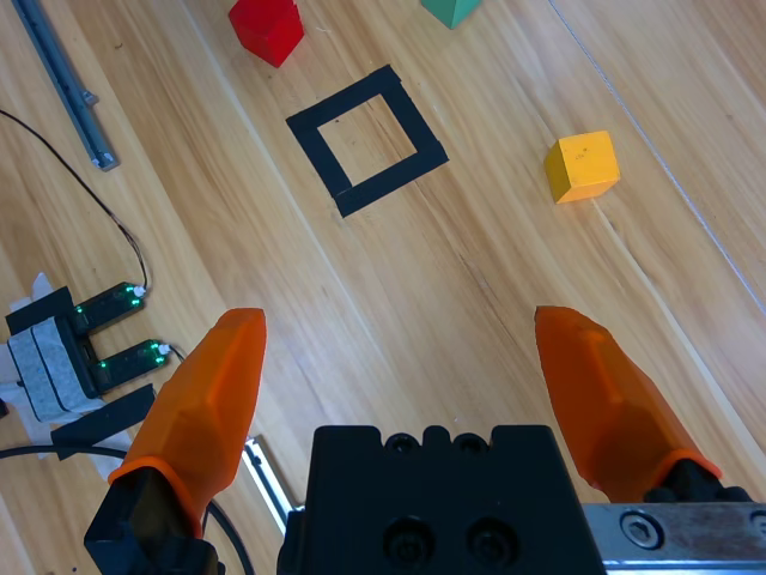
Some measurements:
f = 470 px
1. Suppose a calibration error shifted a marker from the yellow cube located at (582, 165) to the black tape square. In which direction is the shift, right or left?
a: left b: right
a
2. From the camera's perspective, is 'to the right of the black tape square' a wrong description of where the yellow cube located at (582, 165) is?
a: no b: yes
a
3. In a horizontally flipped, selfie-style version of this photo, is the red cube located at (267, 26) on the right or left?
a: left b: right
b
